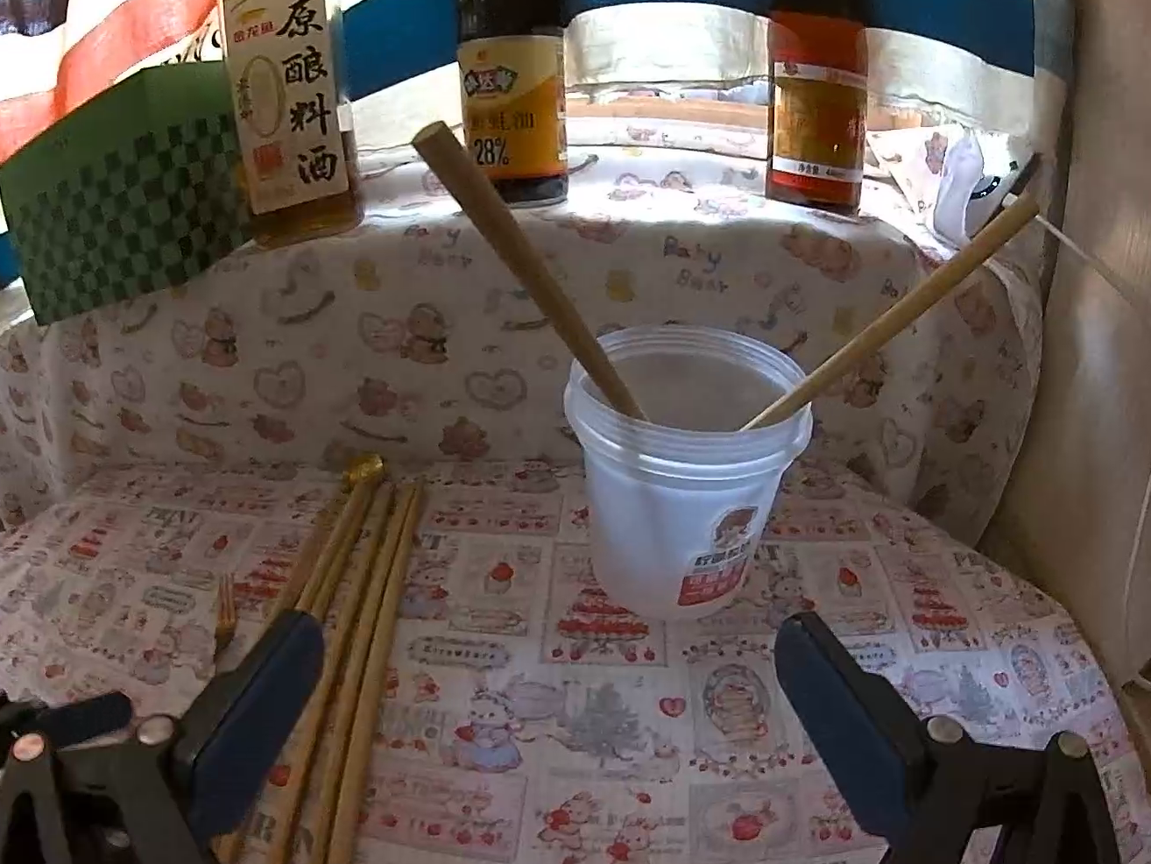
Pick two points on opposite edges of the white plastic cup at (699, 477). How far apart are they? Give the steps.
Real span ≈ 12.8 cm
Edge pixels: (672, 325), (722, 607)
Apparent span = √((722 - 672)² + (607 - 325)²) = 286 px
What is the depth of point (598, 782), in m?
0.167
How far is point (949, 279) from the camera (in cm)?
12.3
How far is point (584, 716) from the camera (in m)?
0.191
